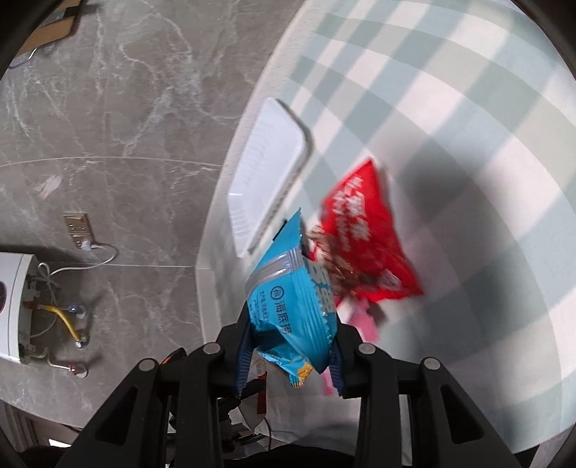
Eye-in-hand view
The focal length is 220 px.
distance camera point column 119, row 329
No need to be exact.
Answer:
~529 millimetres.
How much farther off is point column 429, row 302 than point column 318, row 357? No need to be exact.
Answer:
~67 millimetres.
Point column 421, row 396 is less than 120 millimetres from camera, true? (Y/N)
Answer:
Y.
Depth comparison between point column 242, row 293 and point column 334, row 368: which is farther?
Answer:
Point column 242, row 293.
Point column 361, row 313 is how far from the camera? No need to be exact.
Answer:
~188 millimetres.
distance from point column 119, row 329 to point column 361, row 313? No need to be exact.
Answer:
~752 millimetres.
